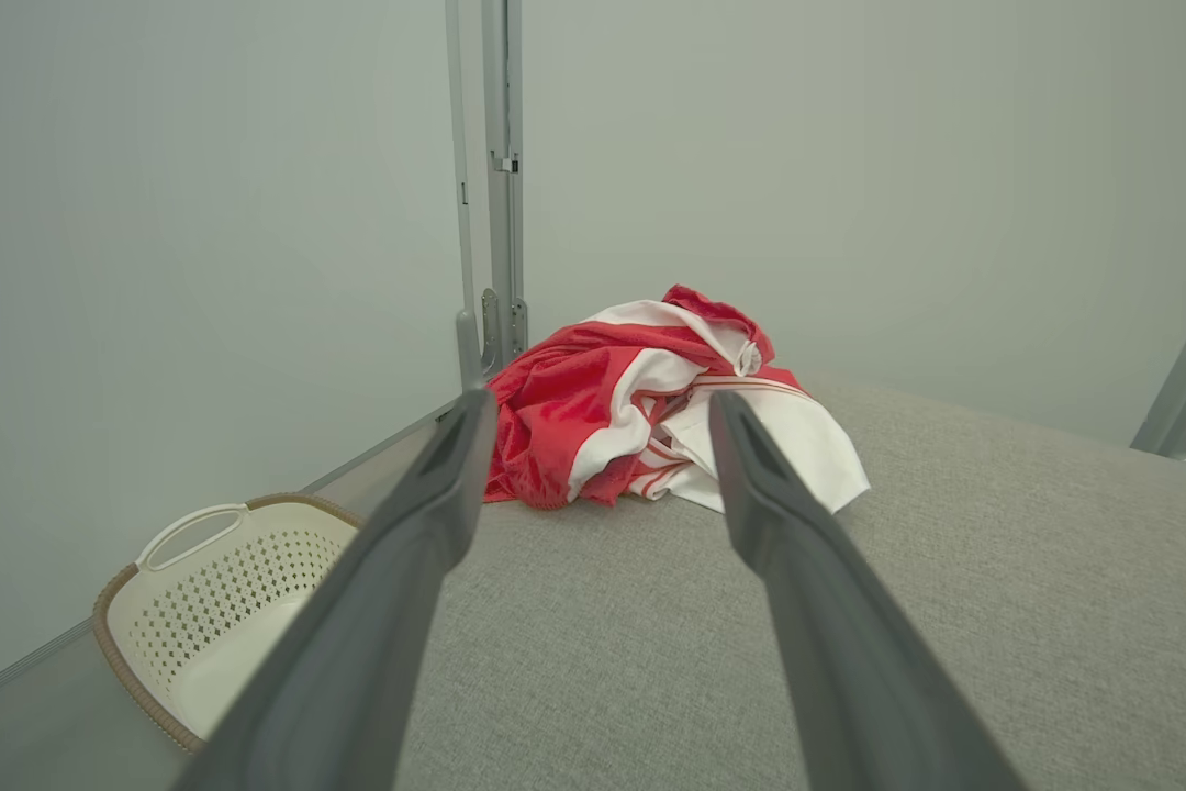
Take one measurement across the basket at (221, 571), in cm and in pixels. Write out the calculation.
Physical size ≈ 23.8 cm
Edge pixels: (131, 696), (278, 494)
Apparent size = √((278 − 131)² + (696 − 494)²) = 250 px
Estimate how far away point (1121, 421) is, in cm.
65.2
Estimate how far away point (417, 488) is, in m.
0.080
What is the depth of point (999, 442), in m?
0.402
